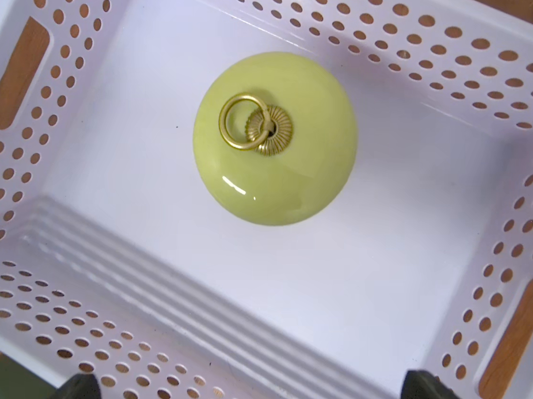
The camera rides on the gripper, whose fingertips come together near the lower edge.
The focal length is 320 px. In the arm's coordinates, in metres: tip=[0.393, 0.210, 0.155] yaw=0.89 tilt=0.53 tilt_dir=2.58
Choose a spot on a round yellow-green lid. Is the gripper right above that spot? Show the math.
Round yellow-green lid: pixel (275, 183)
Going straight down, the gripper lands at: (269, 298)
Error right in the picture ~ 0.006 m
Error up in the picture ~ 0.066 m
Picture right, in the arm's axes = (cos(yaw), sin(yaw)) = (cos(0.89), sin(0.89)) = (0.629, 0.777)
Picture up, in the arm's axes = (-sin(yaw), cos(yaw)) = (-0.777, 0.629)
Move = error right * picture right + error up * picture up = 0.006 * (0.629, 0.777) + 0.066 * (-0.777, 0.629) = (-0.048, 0.046) m
Goal = tip + move = (0.393, 0.210) + (-0.048, 0.046) = (0.345, 0.256) m
Length of the move = sqrt((-0.048)**2 + 0.046**2) = 0.066 m
Lined up (within 0.02 m)? 0.066 >= 0.02, so no
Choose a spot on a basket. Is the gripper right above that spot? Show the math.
Basket: pixel (247, 335)
Going straight down, the gripper lands at: (269, 298)
Error right in the picture ~ -0.015 m
Error up in the picture ~ -0.025 m
Picture right, in the arm's axes = (cos(yaw), sin(yaw)) = (cos(0.89), sin(0.89)) = (0.629, 0.777)
Picture up, in the arm's axes = (-sin(yaw), cos(yaw)) = (-0.777, 0.629)
Move = error right * picture right + error up * picture up = -0.015 * (0.629, 0.777) + (-0.025) * (-0.777, 0.629) = (0.010, -0.027) m
Goal = tip + move = (0.393, 0.210) + (0.010, -0.027) = (0.403, 0.183) m
Length of the move = sqrt(0.010**2 + (-0.027)**2) = 0.029 m
Lined up (within 0.02 m)? 0.029 >= 0.02, so no
